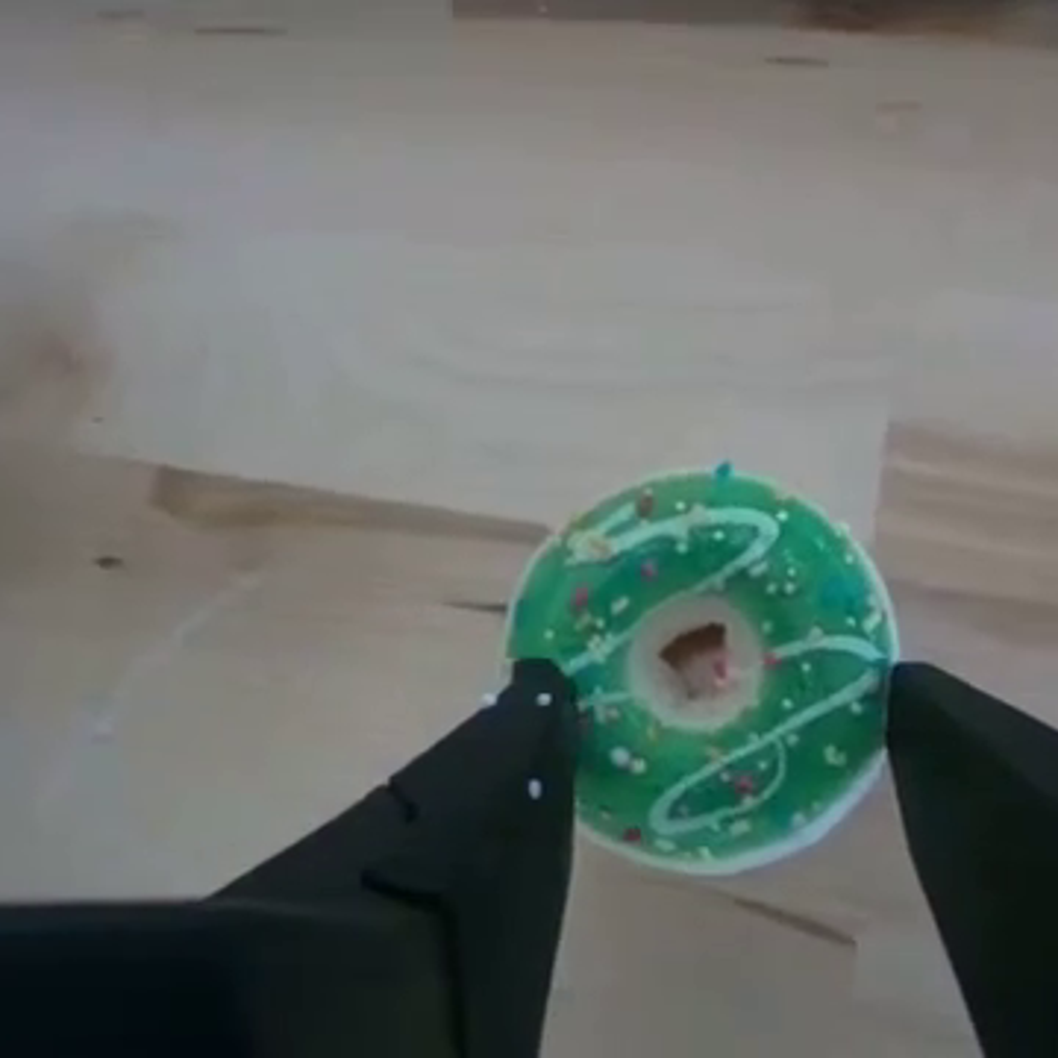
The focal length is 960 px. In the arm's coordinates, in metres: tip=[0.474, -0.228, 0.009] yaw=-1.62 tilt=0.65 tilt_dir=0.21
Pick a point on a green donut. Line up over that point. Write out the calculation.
Green donut: at (703, 598)
Going straight down, the gripper lands at: (735, 698)
Error right in the image ≈ -0.003 m
Error up in the image ≈ 0.011 m
Image right, in the arm's axes = (cos(yaw), sin(yaw)) = (cos(-1.62), sin(-1.62)) = (-0.049, -0.999)
Image up, in the arm's axes = (-sin(yaw), cos(yaw)) = (0.999, -0.049)
Move = error right · image right + error up · image up = -0.003 · (-0.049, -0.999) + 0.011 · (0.999, -0.049) = (0.011, 0.002) m
New position = tip + move = (0.474, -0.228) + (0.011, 0.002) = (0.485, -0.226) m
Length of the move = √(0.011² + 0.002²) = 0.011 m
Lined up before the move (within 0.02 m)? 0.011 < 0.02, so yes
